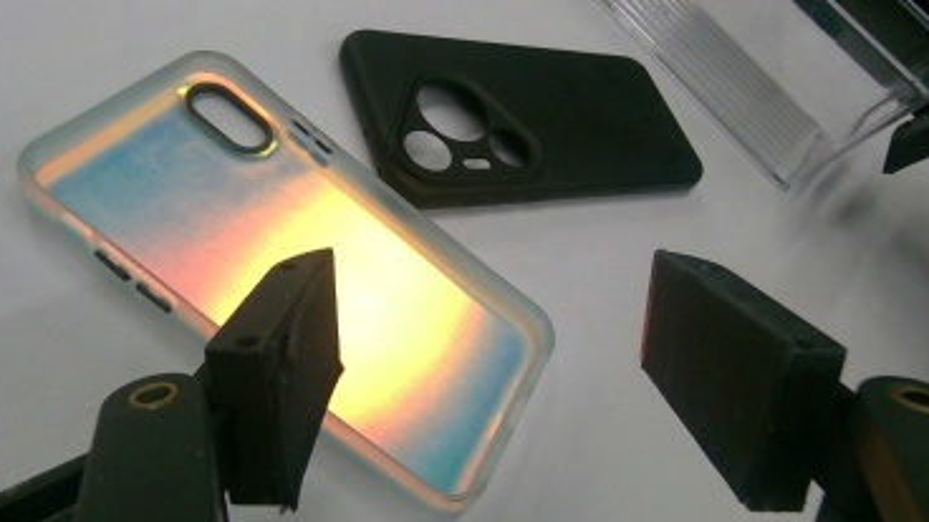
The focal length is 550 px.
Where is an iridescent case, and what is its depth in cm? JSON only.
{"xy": [193, 205], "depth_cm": 15.8}
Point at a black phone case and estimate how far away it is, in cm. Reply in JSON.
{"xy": [584, 137], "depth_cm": 23.1}
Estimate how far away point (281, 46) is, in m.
0.199
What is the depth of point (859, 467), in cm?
6.4
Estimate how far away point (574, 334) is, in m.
0.194
